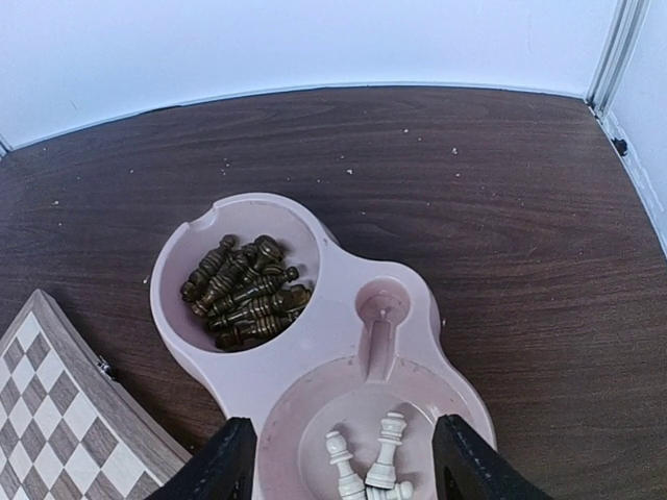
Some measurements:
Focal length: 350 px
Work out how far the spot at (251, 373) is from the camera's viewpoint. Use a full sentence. Seen from the camera, the spot at (251, 373) lies at a depth of 7.7 inches.
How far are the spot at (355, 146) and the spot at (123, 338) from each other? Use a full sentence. The actual distance between the spot at (355, 146) and the spot at (123, 338) is close to 11.7 inches.
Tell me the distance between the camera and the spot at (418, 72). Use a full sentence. The estimated depth of the spot at (418, 72) from the camera is 17.0 inches.
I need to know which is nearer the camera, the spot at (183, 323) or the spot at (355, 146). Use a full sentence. Depth-wise, of the spot at (183, 323) and the spot at (355, 146), the nearer is the spot at (183, 323).
